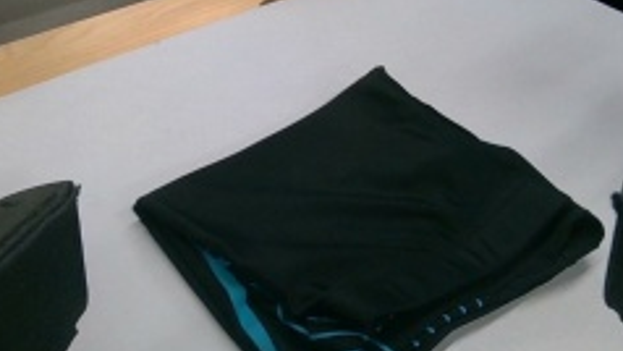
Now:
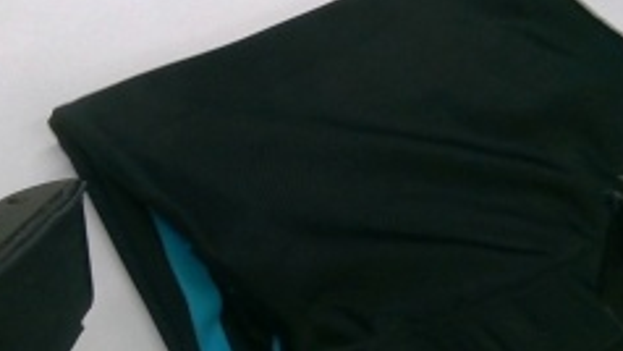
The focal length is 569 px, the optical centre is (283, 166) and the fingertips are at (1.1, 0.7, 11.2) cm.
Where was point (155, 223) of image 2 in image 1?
[203, 255]
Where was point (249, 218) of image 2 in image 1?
[257, 244]
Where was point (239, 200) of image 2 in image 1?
[250, 235]
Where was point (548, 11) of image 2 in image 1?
[418, 117]
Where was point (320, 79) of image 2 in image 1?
[289, 168]
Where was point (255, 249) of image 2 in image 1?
[262, 259]
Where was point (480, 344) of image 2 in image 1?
[385, 288]
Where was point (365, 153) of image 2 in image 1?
[318, 205]
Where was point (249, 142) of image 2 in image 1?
[253, 205]
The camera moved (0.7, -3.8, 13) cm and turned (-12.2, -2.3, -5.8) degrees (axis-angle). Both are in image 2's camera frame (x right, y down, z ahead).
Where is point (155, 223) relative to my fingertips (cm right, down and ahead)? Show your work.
Match in image 1: (203, 255)
Lens distortion: small
Corrected for the turn = (203, 255) rotated by (12.2, 2.3, 5.8) degrees = (224, 126)
Parallax in y = 126 - 223 = -97 px
Pixels from centre = 126 - 166 = -40 px
Depth = (focal length * move down - pixels from centre * move ahead) / parallax = (569 * (-3.8) - (-40) * 13) / (-97) = (-2162.2 - (-520)) / (-97) = -1642.2 / (-97) = 16.9 cm
Right of the camera = (x - centre x) * depth / focal length = (155 - 283) * 16.9 / 569 = -3.8 cm
Down from the camera = (y - centre y) * depth / focal length = (223 - 166) * 16.9 / 569 = 1.7 cm
Offset = (right, down, depth) - fingertips = (-3.8, 1.7, 16.9) - (1.1, 0.7, 11.2) = (-4.9, 1.0, 5.7) cm
Would closing now pinch that exact spot? no
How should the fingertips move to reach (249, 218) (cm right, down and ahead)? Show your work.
Match in image 1: (257, 244)
Lens distortion: small
Corrected for the turn = (257, 244) rotated by (12.2, 2.3, 5.8) degrees = (278, 121)
Parallax in y = 121 - 218 = -97 px
Pixels from centre = 121 - 166 = -45 px
Depth = (focal length * move down - pixels from centre * move ahead) / parallax = (569 * (-3.8) - (-45) * 13) / (-97) = (-2162.2 - (-585)) / (-97) = -1577.2 / (-97) = 16.3 cm
Right of the camera = (x - centre x) * depth / focal length = (249 - 283) * 16.3 / 569 = -1.0 cm
Down from the camera = (y - centre y) * depth / focal length = (218 - 166) * 16.3 / 569 = 1.5 cm
Offset = (right, down, depth) - fingertips = (-1.0, 1.5, 16.3) - (1.1, 0.7, 11.2) = (-2.1, 0.8, 5.1) cm
Would closing now pinch that exact spot? no
